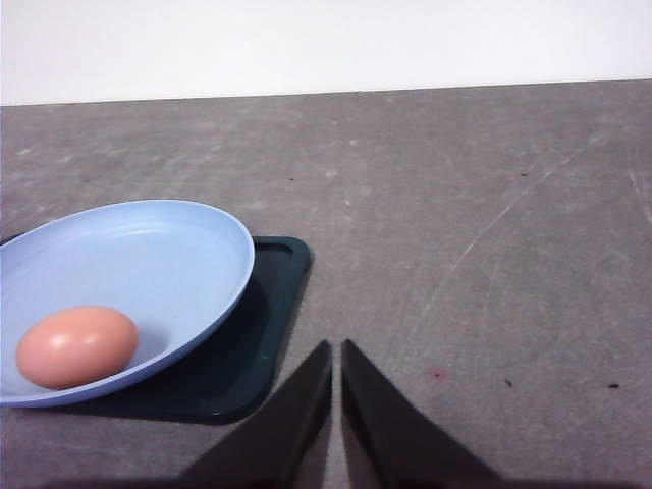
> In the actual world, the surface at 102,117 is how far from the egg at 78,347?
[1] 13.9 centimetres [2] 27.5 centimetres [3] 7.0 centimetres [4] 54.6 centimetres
4
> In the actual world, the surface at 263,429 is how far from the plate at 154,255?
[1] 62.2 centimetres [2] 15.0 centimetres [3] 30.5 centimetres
3
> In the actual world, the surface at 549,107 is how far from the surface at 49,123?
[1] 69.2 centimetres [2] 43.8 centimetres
1
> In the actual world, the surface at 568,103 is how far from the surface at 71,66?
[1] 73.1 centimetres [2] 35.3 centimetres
1
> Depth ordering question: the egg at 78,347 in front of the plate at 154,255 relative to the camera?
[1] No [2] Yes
2
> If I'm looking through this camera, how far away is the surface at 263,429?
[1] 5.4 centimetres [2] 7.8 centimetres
2
